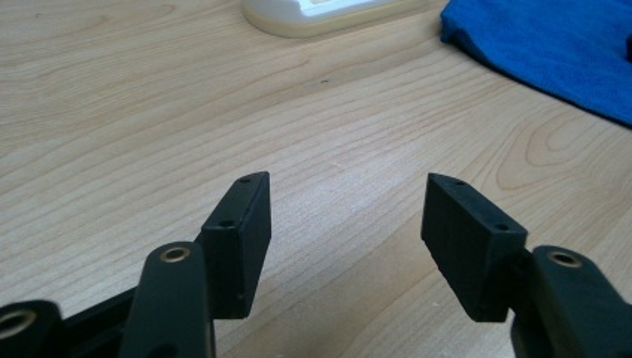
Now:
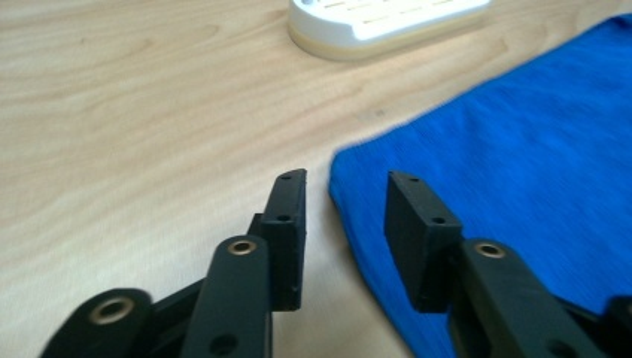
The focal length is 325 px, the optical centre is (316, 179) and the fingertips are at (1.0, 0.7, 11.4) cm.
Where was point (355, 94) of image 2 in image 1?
[303, 66]
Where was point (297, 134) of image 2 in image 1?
[246, 99]
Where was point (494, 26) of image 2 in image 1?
[436, 10]
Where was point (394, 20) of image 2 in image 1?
[342, 2]
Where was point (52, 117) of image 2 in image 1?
[5, 82]
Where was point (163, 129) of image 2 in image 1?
[117, 95]
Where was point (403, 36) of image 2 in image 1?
[350, 15]
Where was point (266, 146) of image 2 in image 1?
[216, 110]
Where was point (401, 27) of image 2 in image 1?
[348, 5]
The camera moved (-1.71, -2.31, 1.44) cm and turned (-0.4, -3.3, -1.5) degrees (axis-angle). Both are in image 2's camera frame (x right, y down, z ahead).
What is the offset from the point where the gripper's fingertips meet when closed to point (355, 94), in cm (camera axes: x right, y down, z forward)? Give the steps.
Same point in image 1: (303, 66)
Lens distortion: small
With the camera's turn undone = (303, 66) rotated by (0.4, 3.3, 1.5) degrees = (325, 63)
Disparity in y = 63 - 94 = -31 px
Pixels from centre = 63 - 179 = -116 px
Depth = (focal length * move down - pixels from centre * move ahead) / disparity = (325 * (-2.31) - (-116) * 1.44) / (-31) = (-750.75 - (-167.04)) / (-31) = -583.71 / (-31) = 18.8 cm
Right of the camera = (x - centre x) * depth / focal length = (355 - 316) * 18.8 / 325 = 2.3 cm
Down from the camera = (y - centre y) * depth / focal length = (94 - 179) * 18.8 / 325 = -4.9 cm
From the fingertips = (right, down, depth) - fingertips = (2.3, -4.9, 18.8) - (1.0, 0.7, 11.4) = (1.3, -5.6, 7.4) cm
Between the fingers? no
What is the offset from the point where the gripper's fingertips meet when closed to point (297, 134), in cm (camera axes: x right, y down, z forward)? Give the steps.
Same point in image 1: (246, 99)
Lens distortion: small
With the camera's turn undone = (246, 99) rotated by (0.4, 3.3, 1.5) degrees = (267, 96)
Disparity in y = 96 - 134 = -38 px
Pixels from centre = 96 - 179 = -83 px
Depth = (focal length * move down - pixels from centre * move ahead) / disparity = (325 * (-2.31) - (-83) * 1.44) / (-38) = (-750.75 - (-119.52)) / (-38) = -631.23 / (-38) = 16.6 cm
Right of the camera = (x - centre x) * depth / focal length = (297 - 316) * 16.6 / 325 = -1.0 cm
Down from the camera = (y - centre y) * depth / focal length = (134 - 179) * 16.6 / 325 = -2.3 cm
From the fingertips = (right, down, depth) - fingertips = (-1.0, -2.3, 16.6) - (1.0, 0.7, 11.4) = (-2.0, -3.0, 5.2) cm
Between the fingers? no
